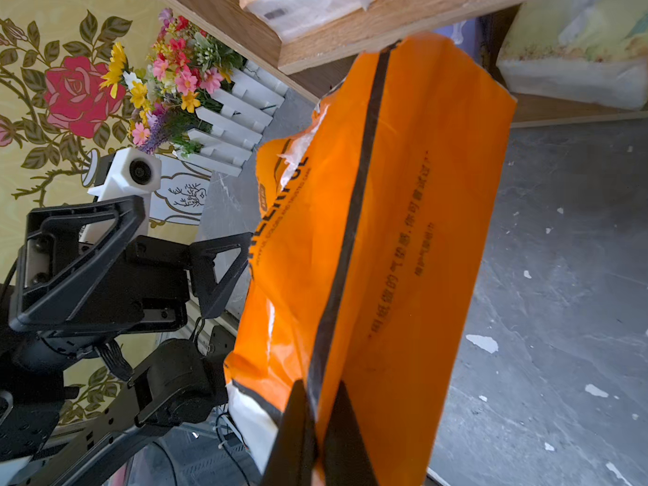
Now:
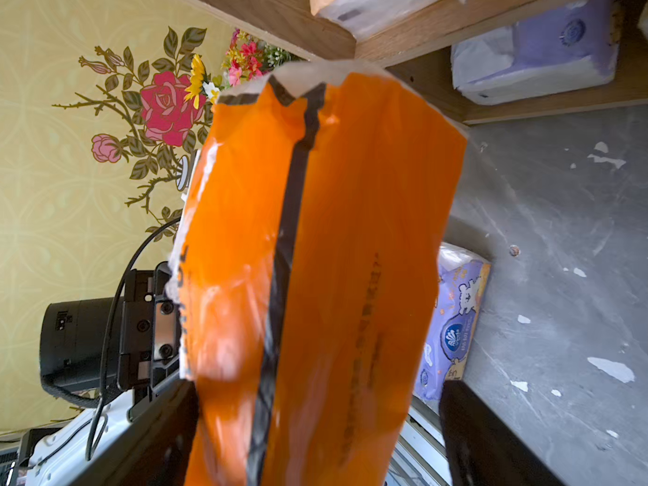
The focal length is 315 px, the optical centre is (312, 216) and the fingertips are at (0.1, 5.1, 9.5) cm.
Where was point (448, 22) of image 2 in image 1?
[357, 32]
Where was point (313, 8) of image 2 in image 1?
[241, 1]
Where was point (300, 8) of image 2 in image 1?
[229, 0]
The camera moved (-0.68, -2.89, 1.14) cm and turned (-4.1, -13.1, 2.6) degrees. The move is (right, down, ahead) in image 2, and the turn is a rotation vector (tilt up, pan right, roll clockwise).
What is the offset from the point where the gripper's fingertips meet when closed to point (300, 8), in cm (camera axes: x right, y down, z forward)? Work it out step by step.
In image 1: (229, 0)
Lens distortion: small
Without the rotation = (229, 0) rotated by (4.1, 13.1, -2.6) degrees = (290, -23)
Shift in y = -23 - 8 = -31 px
Pixels from centre = -23 - 216 = -239 px
Depth = (focal length × move down - pixels from centre × move ahead) / shift = (315 × (-2.89) - (-239) × 1.14) / (-31) = (-910.35 - (-272.46)) / (-31) = -637.89 / (-31) = 20.6 cm
Right of the camera ≈ -0.8 cm
Down from the camera ≈ -12.7 cm
Offset = (right, down, depth) - fingertips = (-0.8, -12.7, 20.6) - (0.1, 5.1, 9.5) = (-0.9, -17.8, 11.1) cm
Between the fingers? no
